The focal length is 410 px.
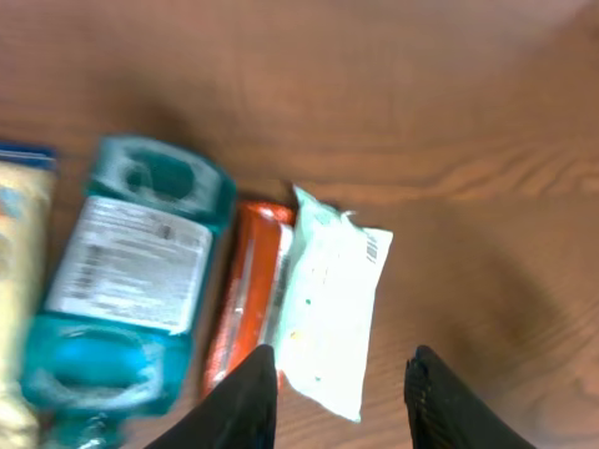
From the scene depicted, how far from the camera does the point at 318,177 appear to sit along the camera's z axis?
28.6 centimetres

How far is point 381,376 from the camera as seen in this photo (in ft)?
0.862

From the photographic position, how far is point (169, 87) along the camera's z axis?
0.260 meters

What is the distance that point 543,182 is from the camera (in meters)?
0.402

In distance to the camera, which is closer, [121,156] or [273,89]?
[121,156]

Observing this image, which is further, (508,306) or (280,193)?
(508,306)

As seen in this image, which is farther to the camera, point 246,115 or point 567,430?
point 567,430

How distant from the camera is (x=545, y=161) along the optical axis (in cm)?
41.4

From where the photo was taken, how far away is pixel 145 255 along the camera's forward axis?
192 mm

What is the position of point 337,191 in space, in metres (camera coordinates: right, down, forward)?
(0.028, -0.024, 0.290)

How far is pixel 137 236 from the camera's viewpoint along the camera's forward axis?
7.60 inches

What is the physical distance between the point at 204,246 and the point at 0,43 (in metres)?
0.154

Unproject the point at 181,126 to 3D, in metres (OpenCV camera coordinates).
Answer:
(-0.071, -0.060, 0.255)

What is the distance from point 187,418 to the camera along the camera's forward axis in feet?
0.211

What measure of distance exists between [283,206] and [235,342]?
9.4 cm

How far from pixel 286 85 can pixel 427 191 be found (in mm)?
140

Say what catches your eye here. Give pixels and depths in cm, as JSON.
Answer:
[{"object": "pale green packet", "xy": [330, 306], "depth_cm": 23.0}, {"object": "red-orange packet", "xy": [246, 299], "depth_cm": 21.9}, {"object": "teal bottle", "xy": [124, 293], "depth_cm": 18.5}]

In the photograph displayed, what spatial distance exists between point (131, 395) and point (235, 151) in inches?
5.97
